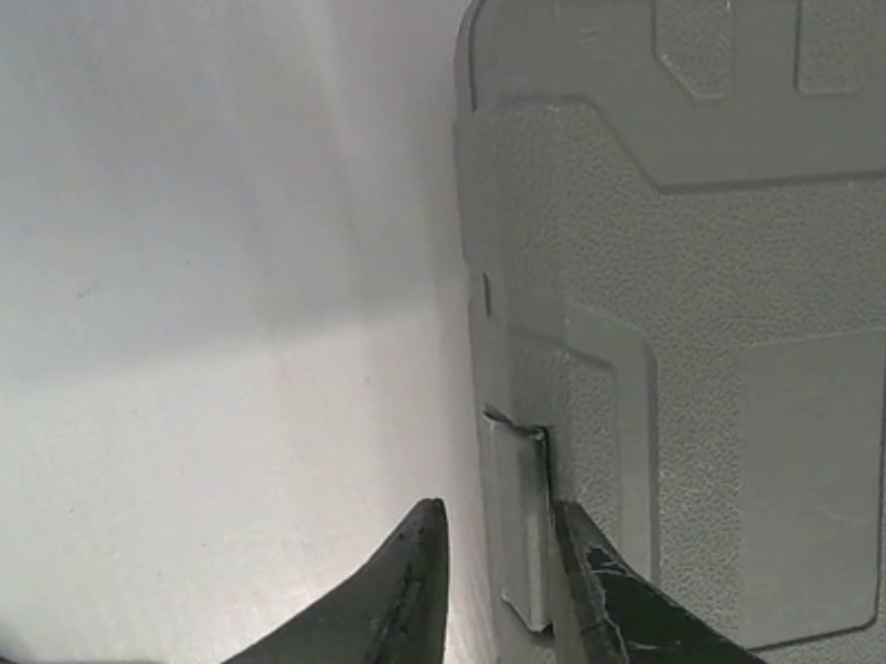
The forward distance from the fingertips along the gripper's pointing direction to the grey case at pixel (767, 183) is 4.4 cm.
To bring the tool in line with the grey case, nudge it right.
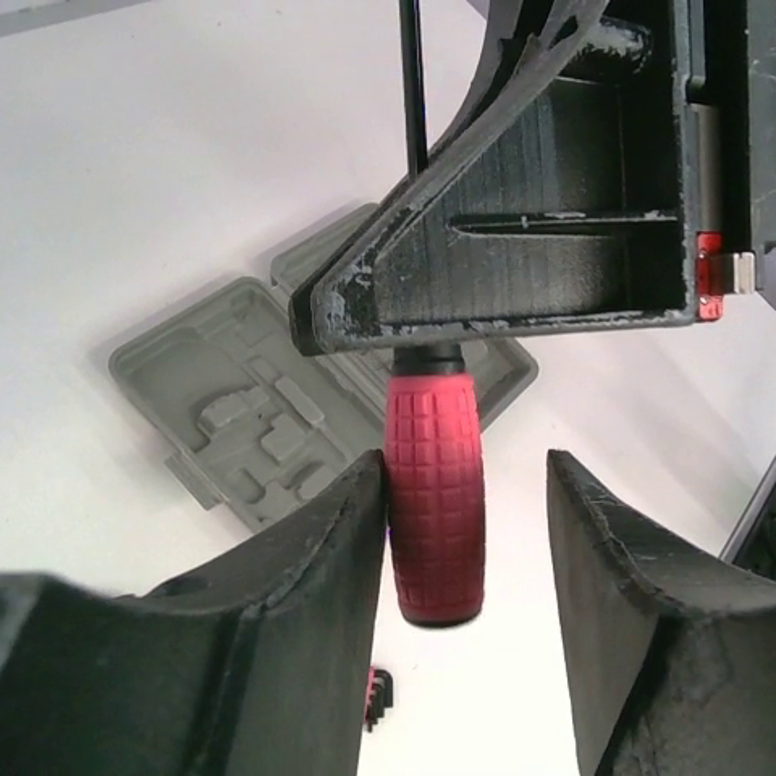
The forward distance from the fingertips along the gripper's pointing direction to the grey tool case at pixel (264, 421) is 17.6 cm.
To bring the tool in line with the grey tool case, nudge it left.
